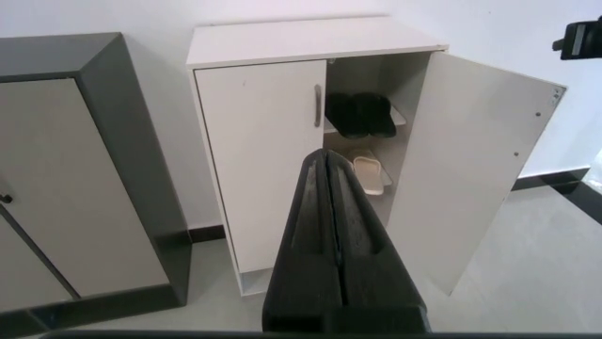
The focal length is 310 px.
How far is pixel (499, 234) from where the picture was taken, in mm? A rough figure will do. -> 1212 millimeters
Which one is more distant from the lens: pixel (242, 40) or pixel (142, 139)? -> pixel (142, 139)
Depth check: is pixel (441, 46) in front of pixel (134, 299) from the camera's point of view? -> yes
Estimate the camera's range to pixel (516, 260). In mm, please. A rough figure will do. -> 1134 millimeters
How far is pixel (261, 262) from where the picture was taken, in mm? A rough figure will do. -> 913 millimeters
